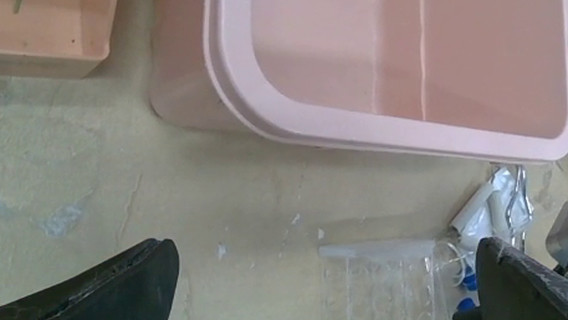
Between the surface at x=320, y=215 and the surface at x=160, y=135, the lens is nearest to the surface at x=160, y=135.
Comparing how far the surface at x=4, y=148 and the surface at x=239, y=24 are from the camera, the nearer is the surface at x=239, y=24.
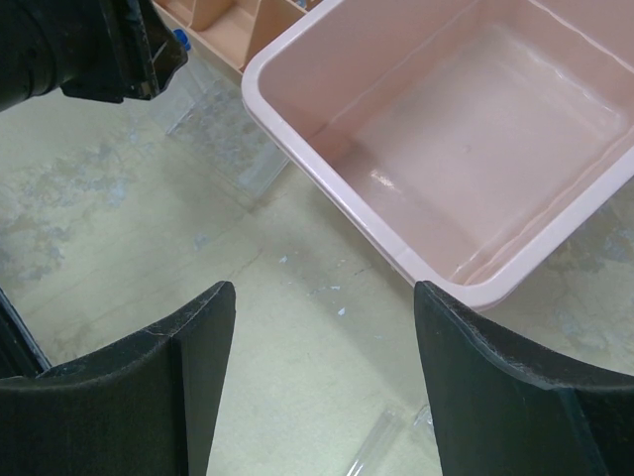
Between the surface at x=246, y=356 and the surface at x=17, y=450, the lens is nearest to the surface at x=17, y=450.
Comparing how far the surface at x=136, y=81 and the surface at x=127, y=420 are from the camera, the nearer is the surface at x=127, y=420.
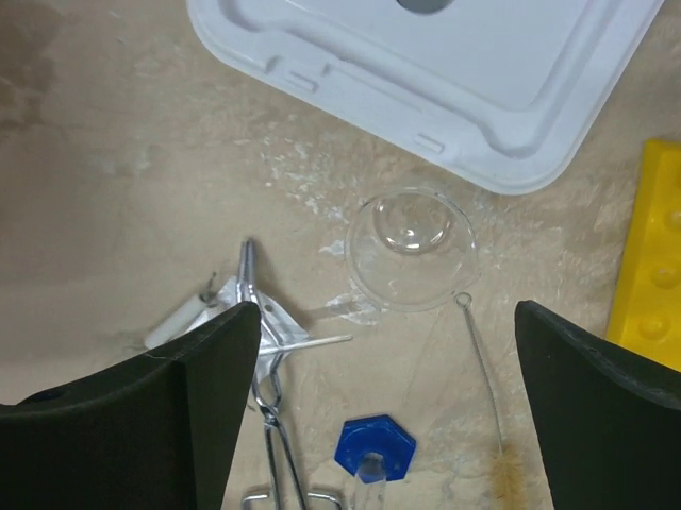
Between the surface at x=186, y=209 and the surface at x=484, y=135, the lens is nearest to the surface at x=484, y=135.
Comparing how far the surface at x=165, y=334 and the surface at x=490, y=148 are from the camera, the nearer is the surface at x=490, y=148.
